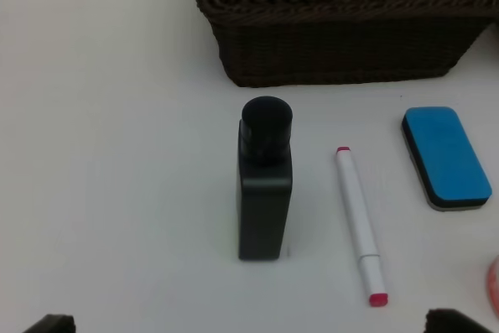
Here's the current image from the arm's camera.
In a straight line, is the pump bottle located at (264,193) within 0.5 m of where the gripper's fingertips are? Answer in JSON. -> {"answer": true}
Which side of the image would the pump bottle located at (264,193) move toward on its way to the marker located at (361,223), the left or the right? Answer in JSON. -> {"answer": "right"}
